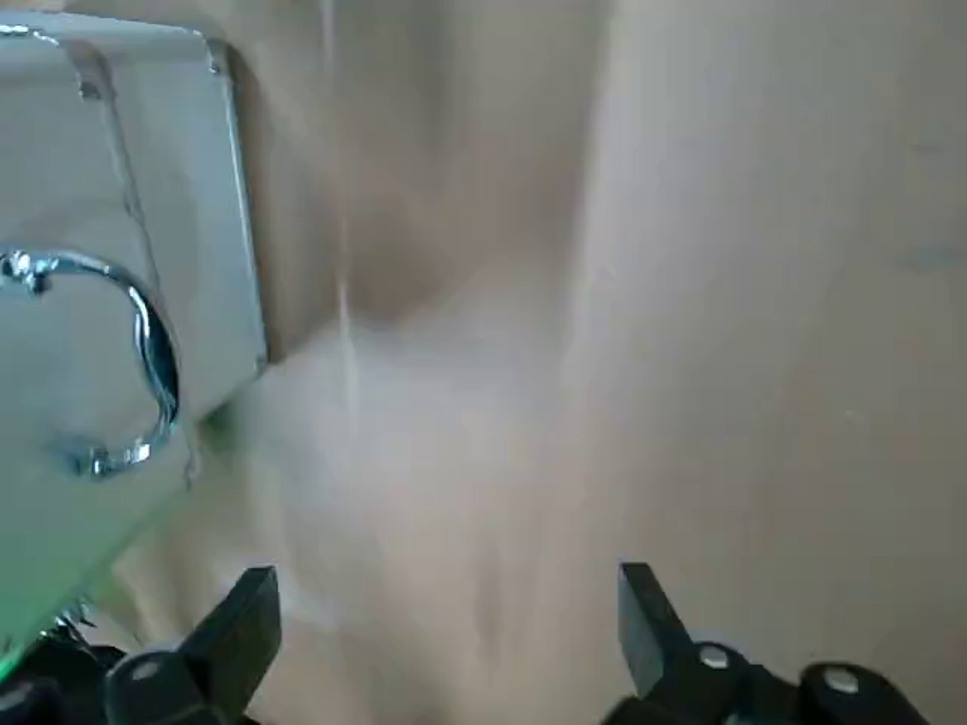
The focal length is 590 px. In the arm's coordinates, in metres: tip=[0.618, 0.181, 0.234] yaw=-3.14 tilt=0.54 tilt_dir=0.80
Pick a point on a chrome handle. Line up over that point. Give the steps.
Chrome handle: at (27, 271)
Going straight down, the gripper lands at: (622, 286)
Offset right in the image ≈ -0.235 m
Offset up in the image ≈ 0.037 m
Image right, in the arm's axes = (cos(yaw), sin(yaw)) = (cos(-3.14), sin(-3.14)) = (-1.000, -0.002)
Image up, in the arm's axes = (-sin(yaw), cos(yaw)) = (0.002, -1.000)
Move = offset right × image right + offset up × image up = -0.235 × (-1.000, -0.002) + 0.037 × (0.002, -1.000) = (0.235, -0.037) m
Target = tip + move = (0.618, 0.181) + (0.235, -0.037) = (0.853, 0.144) m
Length of the move = √(0.235² + (-0.037)²) = 0.238 m
Lined up already (within 0.02 m)? 0.238 ≥ 0.02, so no
